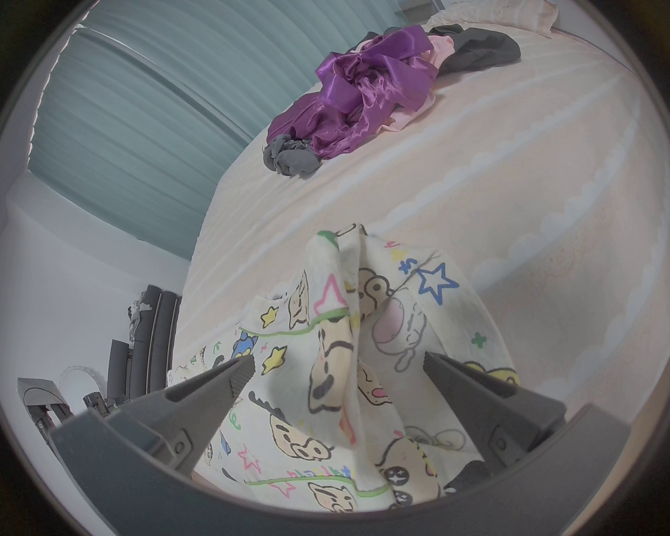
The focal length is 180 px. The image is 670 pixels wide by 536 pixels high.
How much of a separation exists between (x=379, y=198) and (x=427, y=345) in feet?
0.419

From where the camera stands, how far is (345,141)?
0.698 ft

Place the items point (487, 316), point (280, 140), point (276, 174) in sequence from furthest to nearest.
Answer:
1. point (276, 174)
2. point (280, 140)
3. point (487, 316)

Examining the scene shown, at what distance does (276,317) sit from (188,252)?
2.354 meters

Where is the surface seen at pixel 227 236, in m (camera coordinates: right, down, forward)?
(-0.252, -0.076, 0.382)

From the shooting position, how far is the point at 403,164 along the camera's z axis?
15.6 cm

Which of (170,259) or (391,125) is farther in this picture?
(170,259)

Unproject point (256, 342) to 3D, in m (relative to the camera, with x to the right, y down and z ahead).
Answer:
(-0.068, 0.064, 0.142)

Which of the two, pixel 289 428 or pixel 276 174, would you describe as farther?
pixel 276 174

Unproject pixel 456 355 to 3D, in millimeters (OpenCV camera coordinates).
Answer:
(68, 48, 83)

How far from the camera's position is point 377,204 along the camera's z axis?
0.513ft

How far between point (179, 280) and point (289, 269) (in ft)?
7.383

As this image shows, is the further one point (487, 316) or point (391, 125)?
point (391, 125)

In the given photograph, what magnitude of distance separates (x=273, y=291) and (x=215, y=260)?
0.908 ft

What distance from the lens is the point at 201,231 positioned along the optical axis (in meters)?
0.675

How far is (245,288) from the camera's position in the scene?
9.30 inches

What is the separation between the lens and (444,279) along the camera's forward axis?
101mm

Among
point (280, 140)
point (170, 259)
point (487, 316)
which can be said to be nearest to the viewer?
point (487, 316)

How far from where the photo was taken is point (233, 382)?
0.067 m

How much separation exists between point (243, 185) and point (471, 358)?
62.1 cm

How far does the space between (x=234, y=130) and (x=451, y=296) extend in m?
1.641

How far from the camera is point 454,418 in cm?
6.8

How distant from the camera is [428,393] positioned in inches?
3.25
